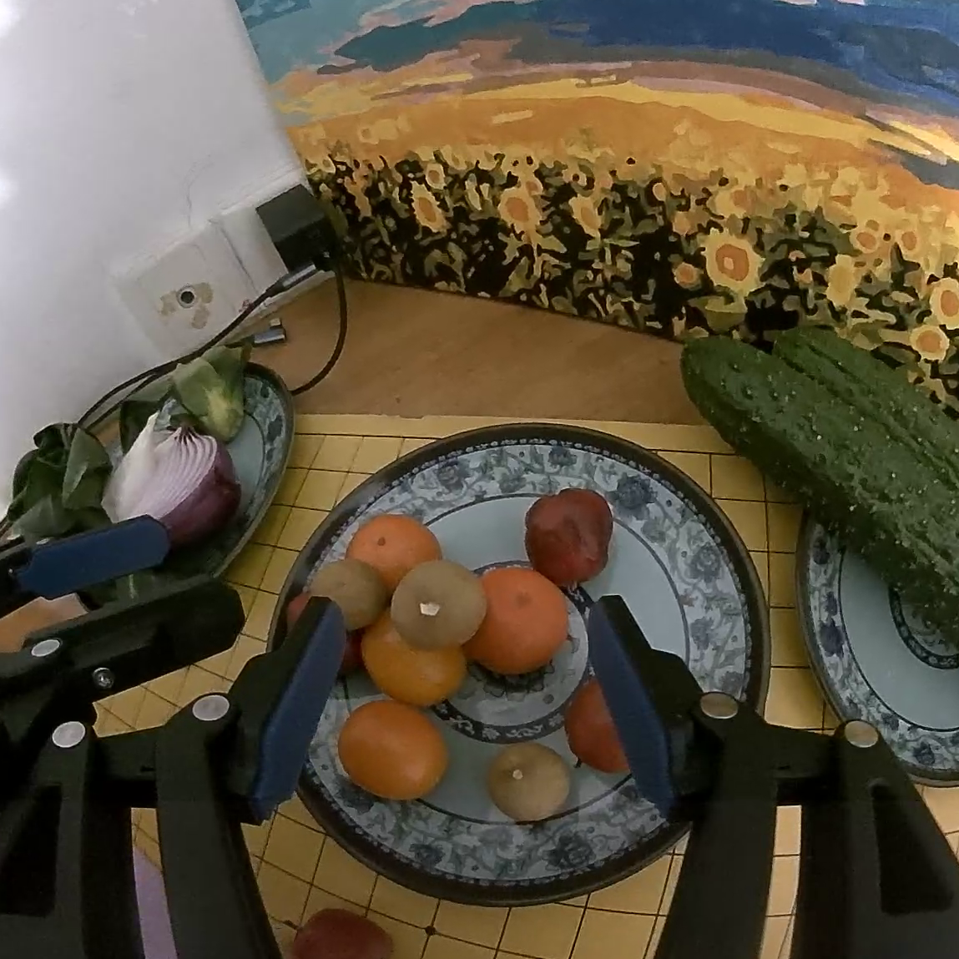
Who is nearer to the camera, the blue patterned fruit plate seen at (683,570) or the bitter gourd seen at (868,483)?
Weighing the blue patterned fruit plate seen at (683,570) against the bitter gourd seen at (868,483) for camera distance, the nearer is the bitter gourd.

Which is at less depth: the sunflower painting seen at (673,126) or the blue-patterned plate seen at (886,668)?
Of the sunflower painting seen at (673,126) and the blue-patterned plate seen at (886,668), nearest the camera position is the blue-patterned plate.

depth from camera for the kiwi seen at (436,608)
The kiwi seen at (436,608) appears at a camera distance of 131 mm.

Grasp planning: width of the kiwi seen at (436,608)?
The kiwi seen at (436,608) has a width of 26 mm.

